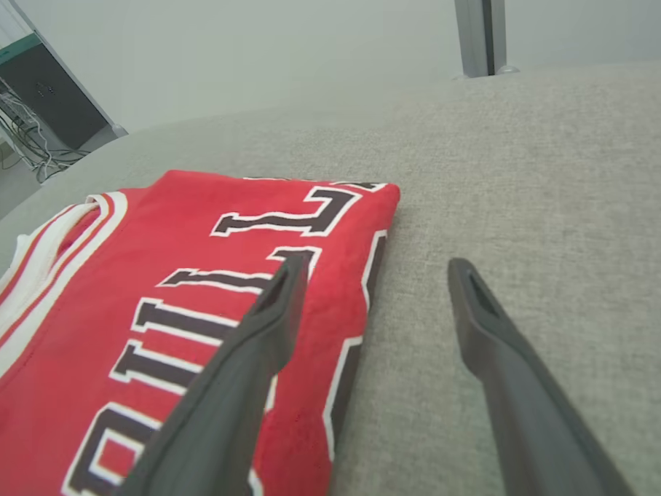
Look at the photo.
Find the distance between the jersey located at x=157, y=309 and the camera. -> ~133 mm.
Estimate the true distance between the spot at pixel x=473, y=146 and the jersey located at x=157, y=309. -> ~174 mm.
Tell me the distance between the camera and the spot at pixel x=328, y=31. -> ~588 mm.
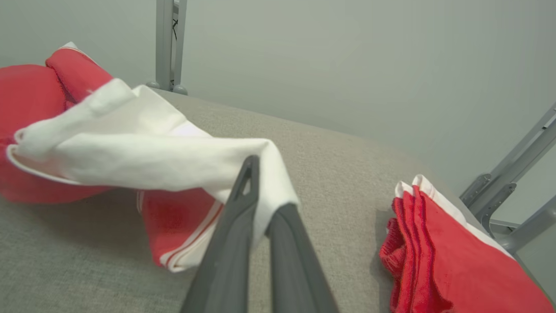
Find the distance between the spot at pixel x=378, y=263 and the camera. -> ~222 mm.
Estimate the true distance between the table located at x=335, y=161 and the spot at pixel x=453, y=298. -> ~194 mm.
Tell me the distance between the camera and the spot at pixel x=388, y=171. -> ~362 mm.
